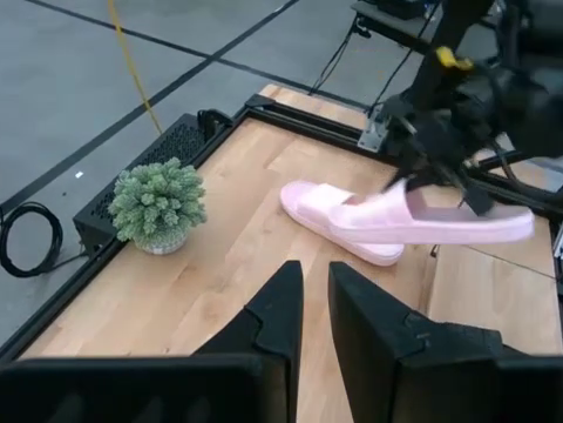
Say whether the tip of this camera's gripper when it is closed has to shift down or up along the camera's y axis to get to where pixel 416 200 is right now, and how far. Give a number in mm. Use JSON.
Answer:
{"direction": "up", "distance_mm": 34}

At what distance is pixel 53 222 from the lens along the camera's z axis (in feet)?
5.16

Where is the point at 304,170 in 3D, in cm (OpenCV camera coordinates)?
(5.0, -8.9, 83.8)

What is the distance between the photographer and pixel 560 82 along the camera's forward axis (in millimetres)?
343

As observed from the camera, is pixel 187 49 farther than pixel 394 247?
Yes

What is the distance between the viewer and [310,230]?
2.349 feet

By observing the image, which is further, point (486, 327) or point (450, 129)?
point (486, 327)

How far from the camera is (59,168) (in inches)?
78.10

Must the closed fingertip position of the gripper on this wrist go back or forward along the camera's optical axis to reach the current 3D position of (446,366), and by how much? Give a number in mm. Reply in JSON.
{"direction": "back", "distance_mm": 63}

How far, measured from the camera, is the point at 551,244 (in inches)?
30.09

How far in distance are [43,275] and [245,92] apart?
177.0 centimetres

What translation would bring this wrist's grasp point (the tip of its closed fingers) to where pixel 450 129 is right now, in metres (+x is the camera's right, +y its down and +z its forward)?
(0.170, -0.107, 0.293)

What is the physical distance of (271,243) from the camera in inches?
26.97

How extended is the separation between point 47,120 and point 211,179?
198.5 centimetres

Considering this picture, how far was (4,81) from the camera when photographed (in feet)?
8.08

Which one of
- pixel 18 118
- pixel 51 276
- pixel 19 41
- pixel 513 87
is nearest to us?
pixel 513 87

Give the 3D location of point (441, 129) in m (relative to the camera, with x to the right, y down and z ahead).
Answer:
(0.171, -0.087, 0.403)

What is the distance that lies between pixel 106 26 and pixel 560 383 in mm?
3802

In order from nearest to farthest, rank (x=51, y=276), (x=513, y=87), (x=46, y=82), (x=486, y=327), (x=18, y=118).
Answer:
(x=513, y=87), (x=486, y=327), (x=51, y=276), (x=18, y=118), (x=46, y=82)

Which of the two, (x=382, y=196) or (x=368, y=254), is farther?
(x=368, y=254)

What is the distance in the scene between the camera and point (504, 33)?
38.8cm

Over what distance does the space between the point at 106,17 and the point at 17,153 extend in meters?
1.90

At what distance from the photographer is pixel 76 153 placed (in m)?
2.08

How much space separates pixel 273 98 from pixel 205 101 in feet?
5.58

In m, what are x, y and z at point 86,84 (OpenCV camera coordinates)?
(-1.315, -0.857, 2.556)

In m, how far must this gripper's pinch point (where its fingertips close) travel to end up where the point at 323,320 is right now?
0.51

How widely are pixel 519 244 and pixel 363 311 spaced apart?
82.3cm
